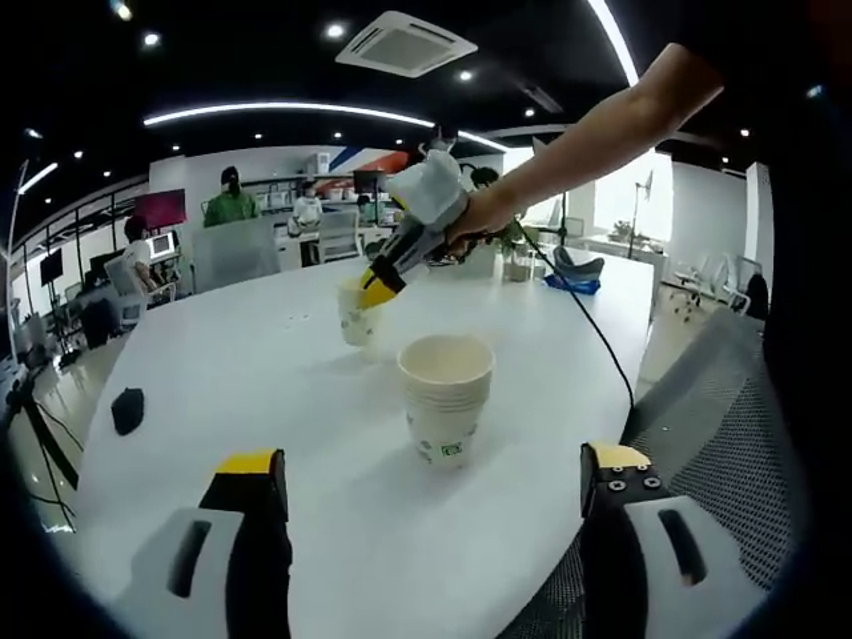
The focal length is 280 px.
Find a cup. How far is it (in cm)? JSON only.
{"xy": [445, 369], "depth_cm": 23.8}
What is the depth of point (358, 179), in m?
3.741
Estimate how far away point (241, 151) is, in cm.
357.1
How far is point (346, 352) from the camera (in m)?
0.438
